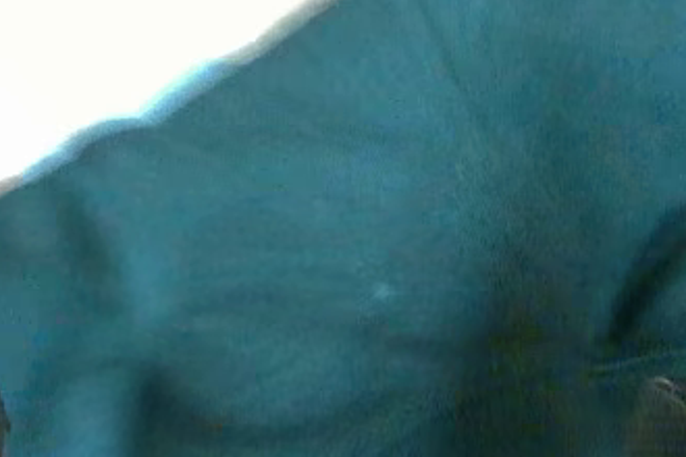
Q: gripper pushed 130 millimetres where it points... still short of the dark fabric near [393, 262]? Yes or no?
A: Yes.
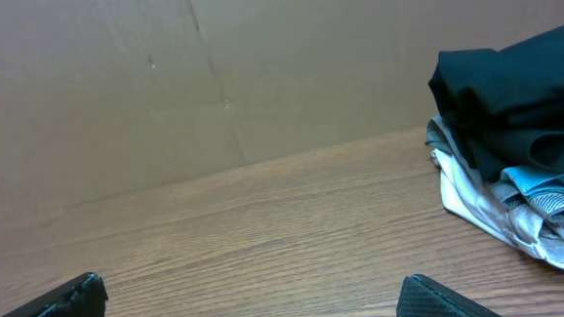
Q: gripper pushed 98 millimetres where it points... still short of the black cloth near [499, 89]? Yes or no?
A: Yes.
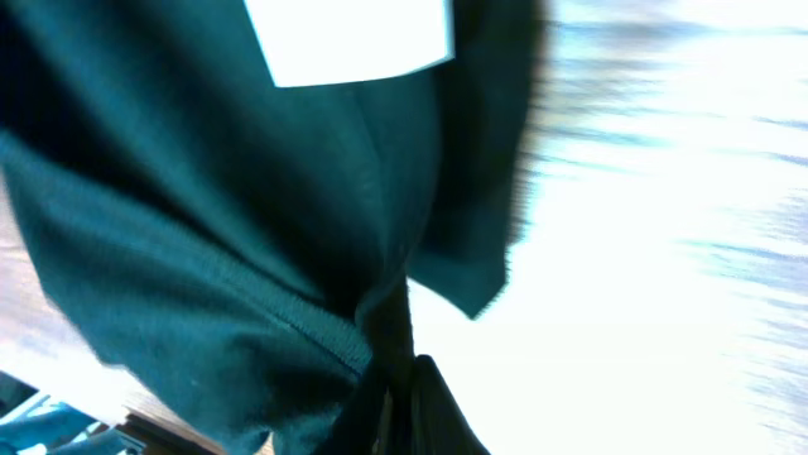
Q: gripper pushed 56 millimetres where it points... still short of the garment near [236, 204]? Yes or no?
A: Yes.
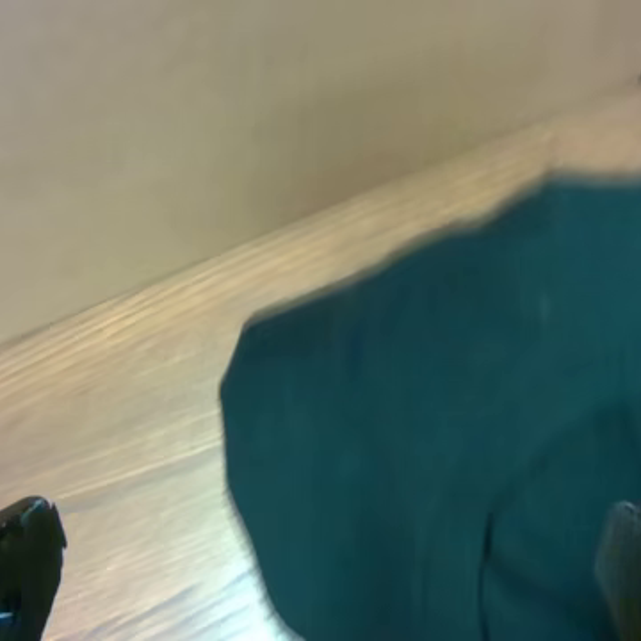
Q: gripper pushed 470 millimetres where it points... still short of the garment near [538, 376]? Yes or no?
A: No.
